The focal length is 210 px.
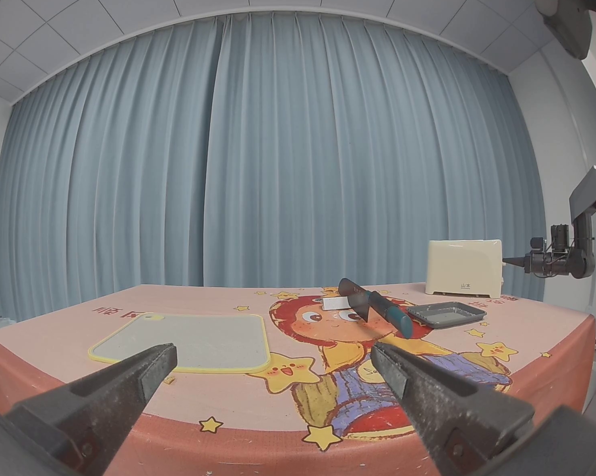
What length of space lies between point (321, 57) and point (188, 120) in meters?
1.032

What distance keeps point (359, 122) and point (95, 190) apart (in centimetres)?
183.6

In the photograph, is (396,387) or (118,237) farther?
(118,237)

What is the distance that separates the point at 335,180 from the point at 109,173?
1477 millimetres

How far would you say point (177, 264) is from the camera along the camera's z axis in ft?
3.533

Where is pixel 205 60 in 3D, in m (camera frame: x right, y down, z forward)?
(-0.585, -1.234, 1.103)

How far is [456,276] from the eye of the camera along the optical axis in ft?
1.779

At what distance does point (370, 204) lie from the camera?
124.9 centimetres

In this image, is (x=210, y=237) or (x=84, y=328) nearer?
(x=84, y=328)

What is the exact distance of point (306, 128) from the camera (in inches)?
47.50

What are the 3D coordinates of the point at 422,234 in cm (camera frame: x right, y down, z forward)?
(81.4, -2.9, 130.4)

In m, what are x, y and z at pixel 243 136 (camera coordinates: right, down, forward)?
(-0.302, -0.593, 1.129)

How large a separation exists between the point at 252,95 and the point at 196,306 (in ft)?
4.236

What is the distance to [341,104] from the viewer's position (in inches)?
48.79

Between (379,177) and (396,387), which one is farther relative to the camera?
(379,177)

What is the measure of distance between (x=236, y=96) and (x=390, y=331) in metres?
1.446

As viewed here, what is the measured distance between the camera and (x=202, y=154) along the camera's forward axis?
3.634 feet

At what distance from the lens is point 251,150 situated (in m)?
1.154

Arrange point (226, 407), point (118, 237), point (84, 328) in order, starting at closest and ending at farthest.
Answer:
point (226, 407), point (84, 328), point (118, 237)

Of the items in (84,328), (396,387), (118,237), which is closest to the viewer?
(396,387)

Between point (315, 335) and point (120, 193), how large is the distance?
4.702 feet

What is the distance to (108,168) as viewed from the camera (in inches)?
41.13

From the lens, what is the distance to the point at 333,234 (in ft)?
3.963
